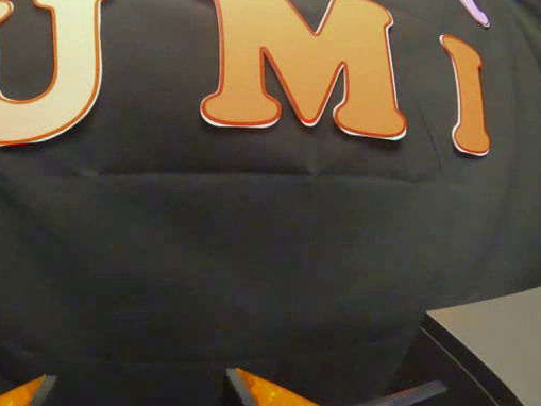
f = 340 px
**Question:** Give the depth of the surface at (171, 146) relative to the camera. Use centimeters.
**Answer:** 46.6cm

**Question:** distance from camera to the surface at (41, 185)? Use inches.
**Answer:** 16.5in

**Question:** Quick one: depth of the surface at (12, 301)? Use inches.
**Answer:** 17.2in

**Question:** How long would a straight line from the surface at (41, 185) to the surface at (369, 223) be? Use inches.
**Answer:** 21.4in

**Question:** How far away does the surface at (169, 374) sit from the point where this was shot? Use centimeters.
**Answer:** 55.8cm

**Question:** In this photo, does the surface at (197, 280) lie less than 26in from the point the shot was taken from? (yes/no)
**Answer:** Yes

